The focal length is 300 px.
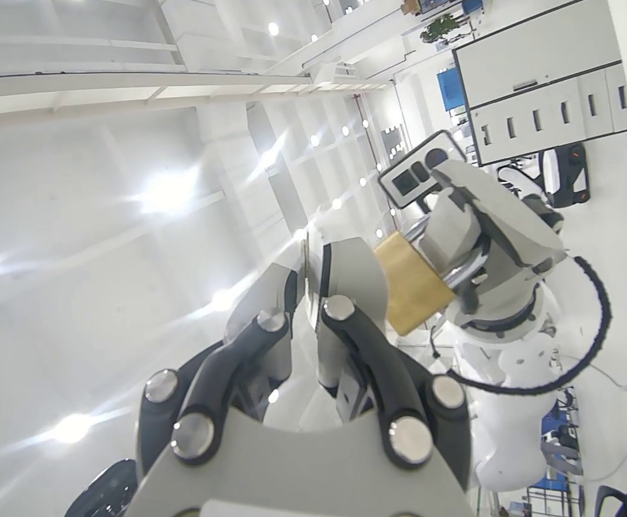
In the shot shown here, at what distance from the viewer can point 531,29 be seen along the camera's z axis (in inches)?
66.08

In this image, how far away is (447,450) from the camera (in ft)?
0.23

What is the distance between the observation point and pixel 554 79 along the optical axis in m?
1.72

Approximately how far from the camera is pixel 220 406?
74mm

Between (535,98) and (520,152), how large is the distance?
0.34 metres

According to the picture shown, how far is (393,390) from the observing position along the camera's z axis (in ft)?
0.25

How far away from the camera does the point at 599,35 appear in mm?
1547

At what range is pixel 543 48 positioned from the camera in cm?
168.8

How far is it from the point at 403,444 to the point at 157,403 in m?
0.06

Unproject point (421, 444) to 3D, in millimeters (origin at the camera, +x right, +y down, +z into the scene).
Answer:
(24, 40, 66)

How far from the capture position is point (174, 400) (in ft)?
0.25

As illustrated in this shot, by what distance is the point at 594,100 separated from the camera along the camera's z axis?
5.498 ft

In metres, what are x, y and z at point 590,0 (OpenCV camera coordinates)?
(1.592, -1.465, 1.493)

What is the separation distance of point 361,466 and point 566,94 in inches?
98.37

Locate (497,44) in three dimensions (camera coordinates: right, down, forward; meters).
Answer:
(1.188, -1.356, 1.776)

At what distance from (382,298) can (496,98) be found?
7.804ft

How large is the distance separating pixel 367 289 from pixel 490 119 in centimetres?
236.4
